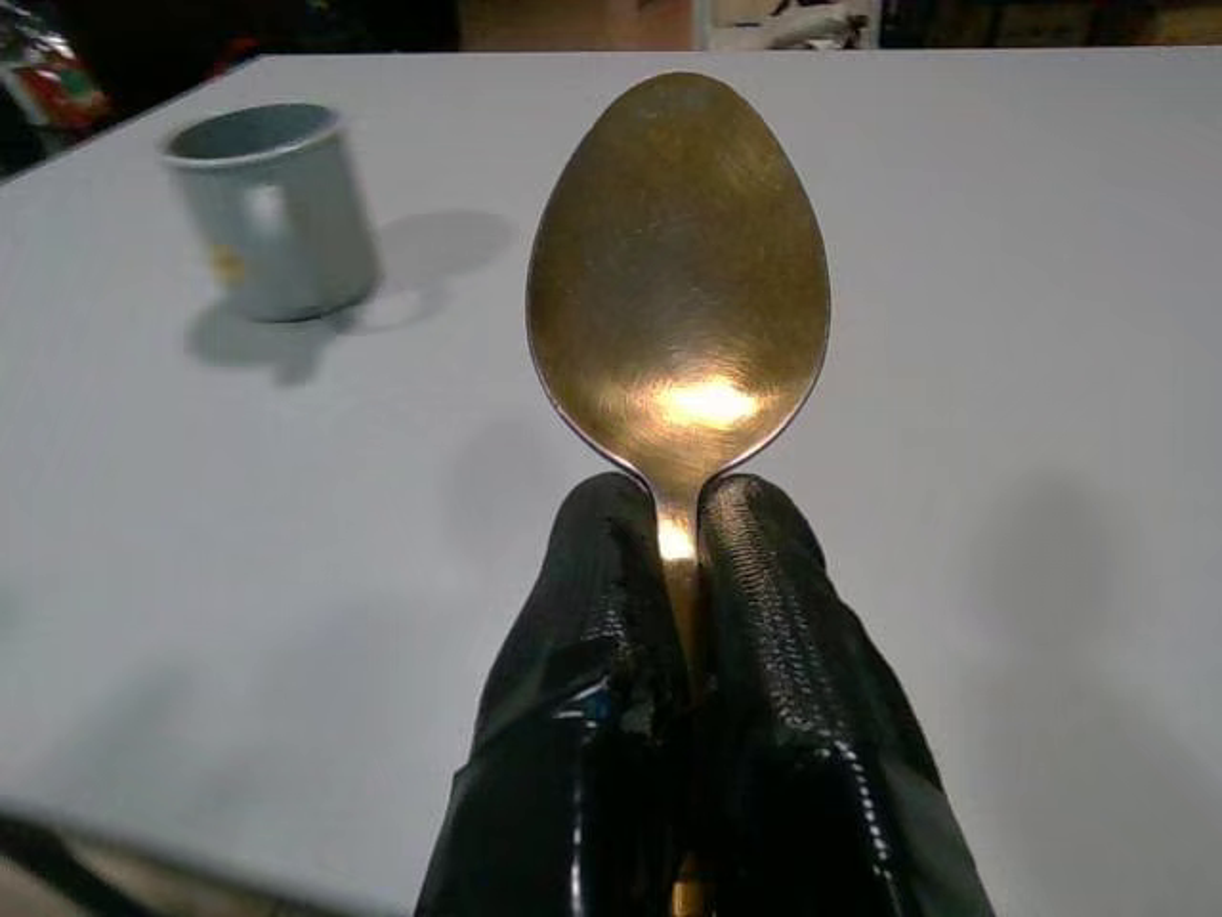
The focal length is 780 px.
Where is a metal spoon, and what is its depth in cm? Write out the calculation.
Location: (676, 291)
Endpoints: (528, 319), (789, 417)
Size in the image = √((789 - 528)² + (417 - 319)²) = 279 px
True size ≈ 4.1 cm
Distance from the camera = focal length · true size / size in the image = 780 · 4.1 / 279 = 11.5 cm
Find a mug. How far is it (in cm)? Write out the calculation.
Location: (264, 176)
Endpoints: (201, 234), (358, 190)
Size in the image = √((358 - 201)² + (234 - 190)²) = 163 px
True size ≈ 7.1 cm
Distance from the camera = focal length · true size / size in the image = 780 · 7.1 / 163 = 34.0 cm
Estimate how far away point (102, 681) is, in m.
0.220
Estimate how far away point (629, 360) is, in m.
0.113
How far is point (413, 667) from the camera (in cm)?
21.3
